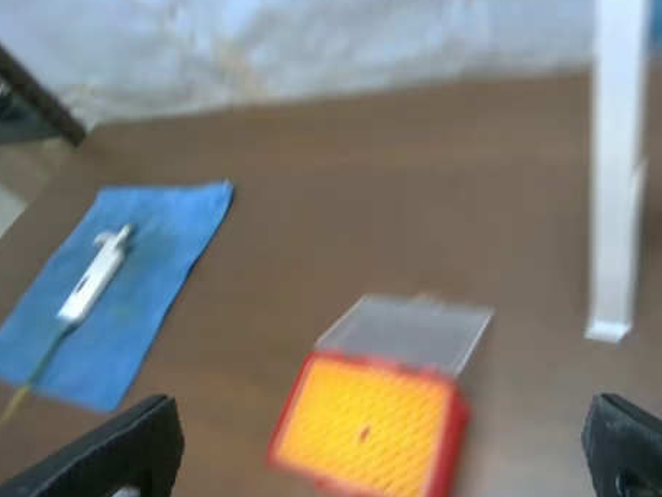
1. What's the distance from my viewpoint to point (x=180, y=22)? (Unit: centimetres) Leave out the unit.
70.6
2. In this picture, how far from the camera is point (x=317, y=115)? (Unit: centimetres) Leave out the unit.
67.4
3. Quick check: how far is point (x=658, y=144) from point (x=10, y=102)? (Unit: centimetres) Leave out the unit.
146.3
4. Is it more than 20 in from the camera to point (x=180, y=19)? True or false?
true
